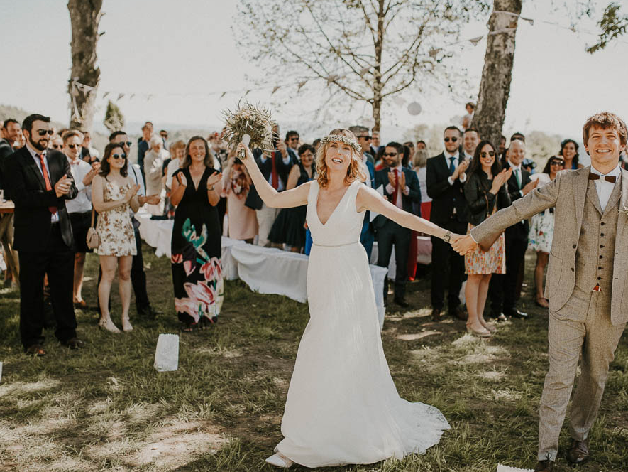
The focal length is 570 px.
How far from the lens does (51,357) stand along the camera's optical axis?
211 inches

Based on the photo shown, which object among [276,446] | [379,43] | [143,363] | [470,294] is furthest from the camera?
[379,43]

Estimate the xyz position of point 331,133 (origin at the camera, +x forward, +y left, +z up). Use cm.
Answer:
(369, -12, 66)

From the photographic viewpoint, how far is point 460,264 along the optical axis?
22.5 feet

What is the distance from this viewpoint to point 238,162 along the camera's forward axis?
9019 millimetres

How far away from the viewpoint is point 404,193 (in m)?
7.14

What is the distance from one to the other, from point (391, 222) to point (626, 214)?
161 inches

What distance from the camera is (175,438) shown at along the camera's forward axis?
3.84 m

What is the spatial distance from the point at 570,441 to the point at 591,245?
1.42m

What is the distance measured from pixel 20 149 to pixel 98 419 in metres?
2.65

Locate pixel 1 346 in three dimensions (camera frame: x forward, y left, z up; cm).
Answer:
(565, 305, -108)

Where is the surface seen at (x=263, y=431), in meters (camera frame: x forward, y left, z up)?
(3.97, 0.35, -1.36)

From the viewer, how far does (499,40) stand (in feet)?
25.5

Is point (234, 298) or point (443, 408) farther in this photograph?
point (234, 298)

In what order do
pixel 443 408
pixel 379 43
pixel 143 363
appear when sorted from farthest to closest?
pixel 379 43 → pixel 143 363 → pixel 443 408

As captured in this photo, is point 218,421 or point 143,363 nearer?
point 218,421

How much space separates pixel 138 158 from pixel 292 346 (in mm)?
9377

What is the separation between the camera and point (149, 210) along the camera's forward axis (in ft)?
46.2

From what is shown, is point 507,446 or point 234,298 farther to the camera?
point 234,298

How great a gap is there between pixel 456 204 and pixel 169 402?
3.89m

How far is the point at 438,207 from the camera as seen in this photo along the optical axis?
22.2 ft

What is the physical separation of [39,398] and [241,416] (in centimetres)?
163

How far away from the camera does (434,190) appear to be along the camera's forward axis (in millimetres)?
6698
